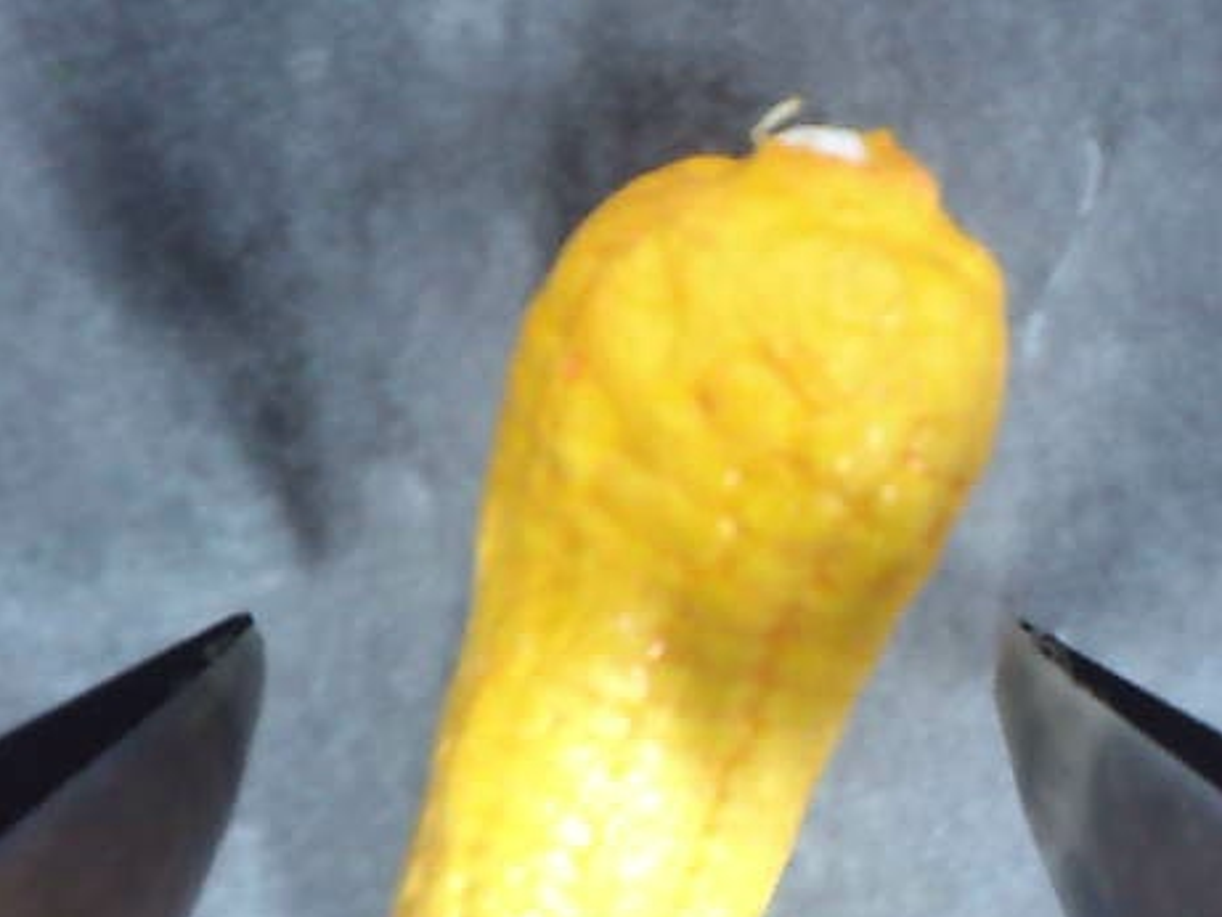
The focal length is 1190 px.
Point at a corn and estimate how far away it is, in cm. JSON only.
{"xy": [711, 584], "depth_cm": 9.8}
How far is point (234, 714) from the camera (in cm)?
11.6
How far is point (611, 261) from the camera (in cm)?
9.7
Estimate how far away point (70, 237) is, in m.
0.13
